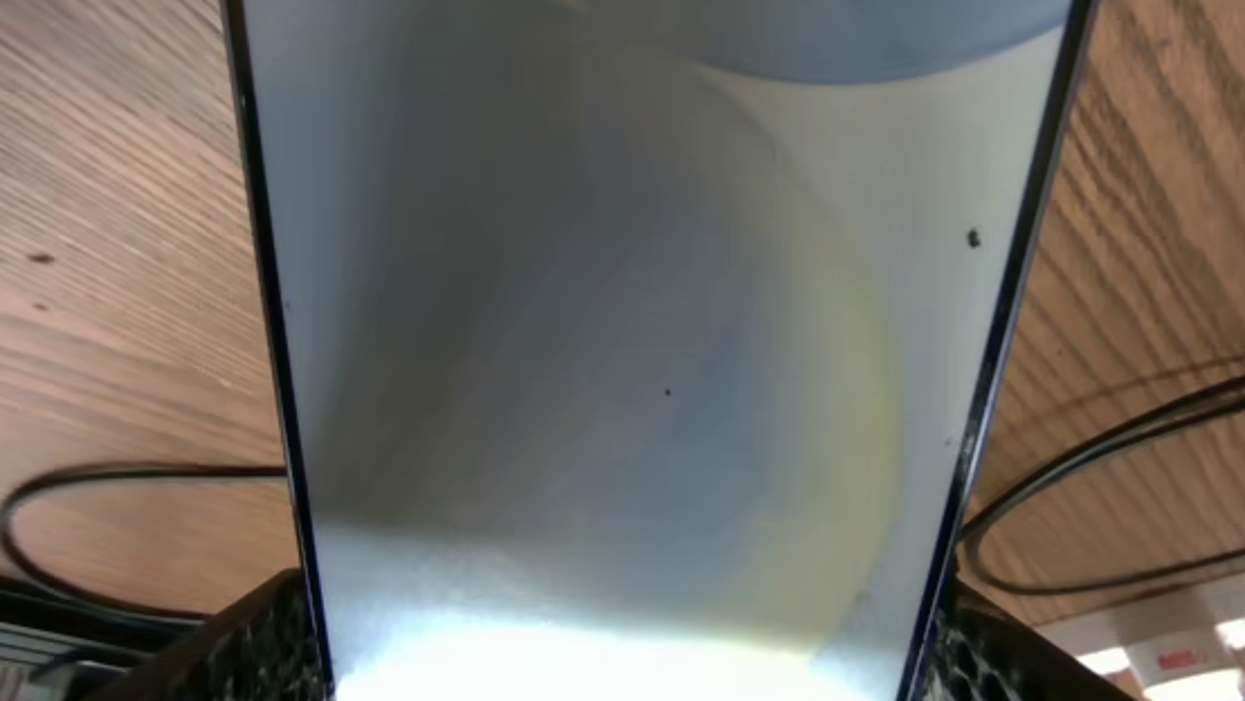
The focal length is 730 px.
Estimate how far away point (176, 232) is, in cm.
18.7
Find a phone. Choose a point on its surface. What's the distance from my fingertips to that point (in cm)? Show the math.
Where the fingertips would meet: pixel (624, 612), depth ≈ 9.5 cm
Phone: pixel (646, 174), depth ≈ 6.9 cm
Ahead = object depth − fingertip depth = 6.9 − 9.5 = -2.6 cm
Right of the fingertips ≈ 0.2 cm
Down from the fingertips ≈ -5.1 cm
Total distance = √(ahead² + right² + down²) = √((-2.6)² + 0.2² + (-5.1)²) = 5.7 cm
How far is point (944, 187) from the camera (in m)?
0.068
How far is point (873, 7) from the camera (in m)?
0.062
